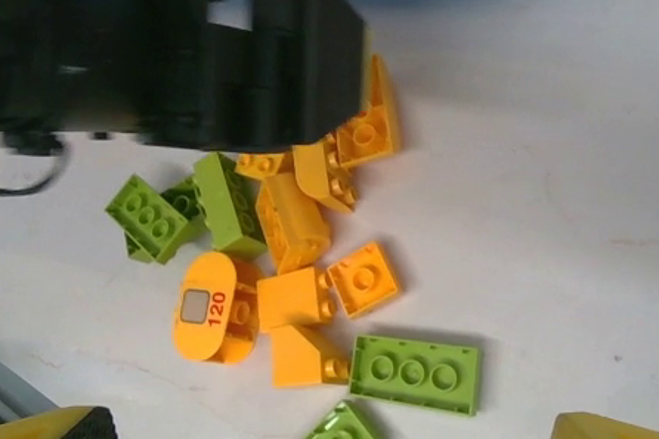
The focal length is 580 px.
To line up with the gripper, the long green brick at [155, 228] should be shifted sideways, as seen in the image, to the right.
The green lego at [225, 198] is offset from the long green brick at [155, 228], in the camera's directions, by 2 in right, 1 in up and 1 in back.
